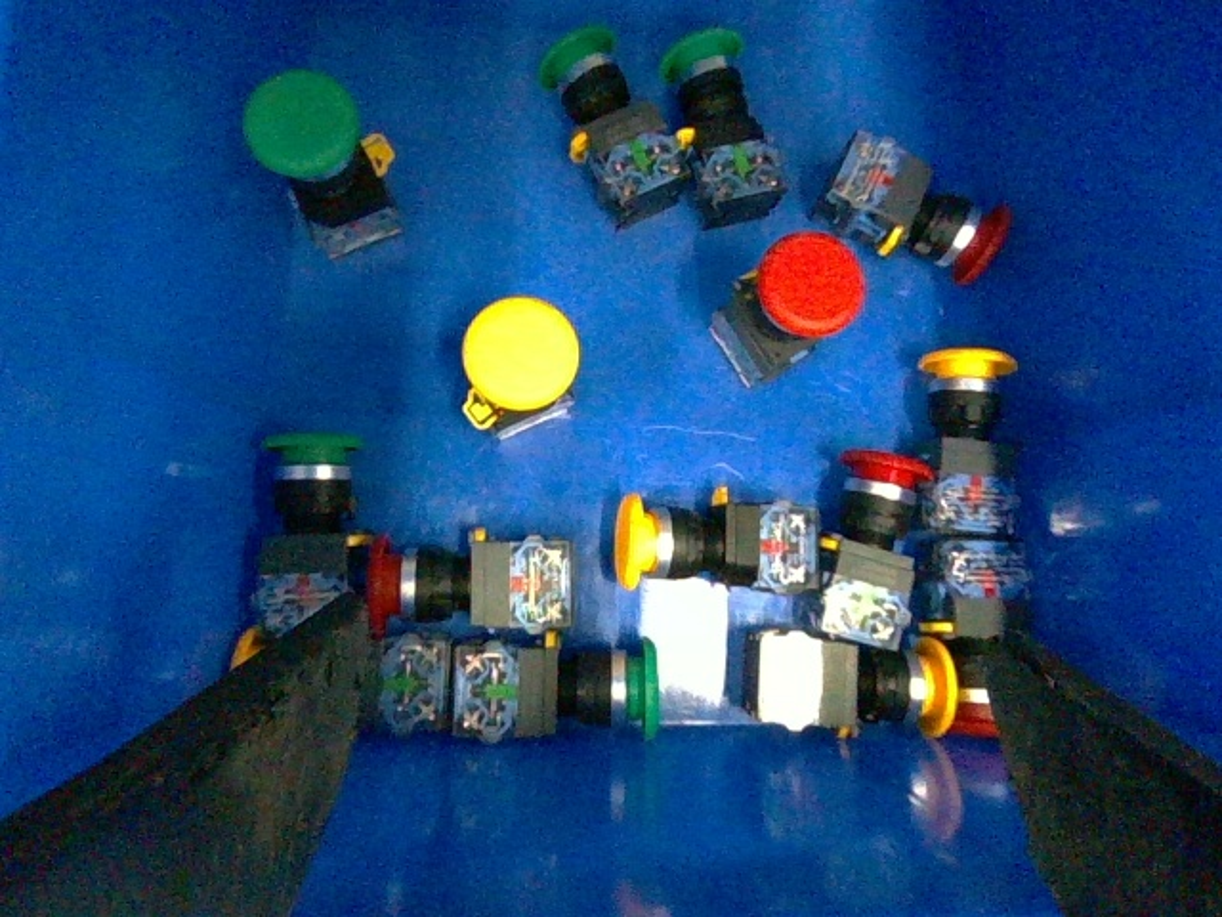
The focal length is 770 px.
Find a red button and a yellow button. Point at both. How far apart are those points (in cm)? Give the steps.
Red button: pixel (812, 285), depth ~ 26.1 cm
Yellow button: pixel (520, 348), depth ~ 25.0 cm
Gap in the image plane ~ 10.2 cm
Depth gap = 26.1 - 25.0 = 1.1 cm
Straight-line distance = sqrt(gap in the image plane**2 + depth gap**2) = sqrt(10.2**2 + 1.1**2) = 10.3 cm
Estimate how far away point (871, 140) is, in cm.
31.1
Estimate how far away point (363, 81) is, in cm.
32.9
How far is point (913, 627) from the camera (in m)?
0.291
